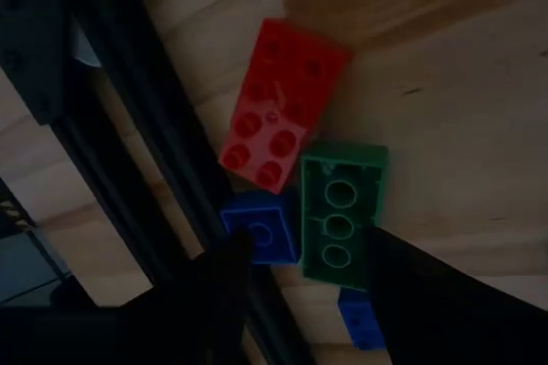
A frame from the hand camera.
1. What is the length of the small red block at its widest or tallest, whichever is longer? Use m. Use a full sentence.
The length of the small red block is about 0.062 m.
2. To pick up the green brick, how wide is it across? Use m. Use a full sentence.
The width across the green brick works out to 0.031 m.
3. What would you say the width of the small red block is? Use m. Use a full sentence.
The small red block measures 0.031 m across.
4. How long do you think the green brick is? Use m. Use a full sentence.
The estimated length of the green brick is 0.064 m.
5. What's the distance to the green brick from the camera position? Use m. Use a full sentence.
The distance from the camera to the green brick is 0.131 m.
